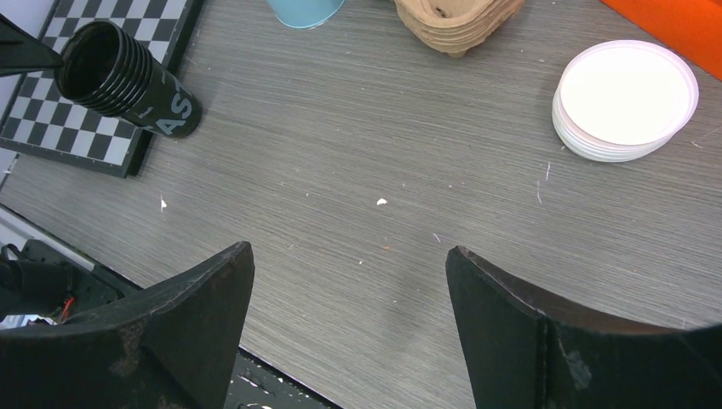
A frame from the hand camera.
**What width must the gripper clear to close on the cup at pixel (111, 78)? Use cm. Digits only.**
8

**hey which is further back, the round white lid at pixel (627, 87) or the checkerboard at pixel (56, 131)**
checkerboard

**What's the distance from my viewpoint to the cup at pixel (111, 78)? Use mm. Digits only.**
353

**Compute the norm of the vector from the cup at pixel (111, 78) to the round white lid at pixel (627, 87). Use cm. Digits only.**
45

